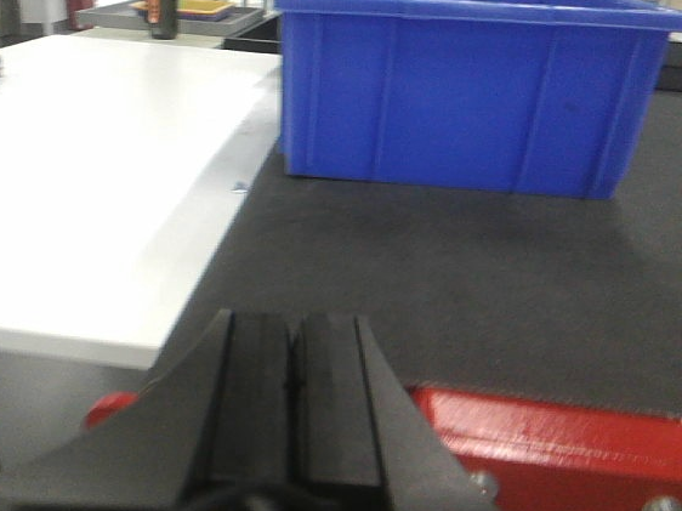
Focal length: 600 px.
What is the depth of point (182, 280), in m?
0.47
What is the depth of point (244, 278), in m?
0.41
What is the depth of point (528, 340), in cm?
36.0
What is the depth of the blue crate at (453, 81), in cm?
51.9
